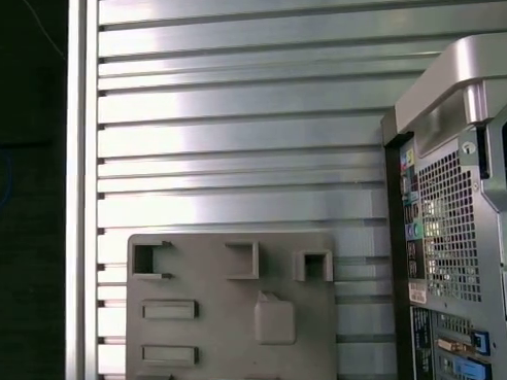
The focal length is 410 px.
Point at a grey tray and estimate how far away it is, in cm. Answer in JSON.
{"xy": [231, 307], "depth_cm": 42.6}
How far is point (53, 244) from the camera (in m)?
1.370
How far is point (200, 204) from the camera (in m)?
0.451
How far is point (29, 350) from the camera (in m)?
1.356
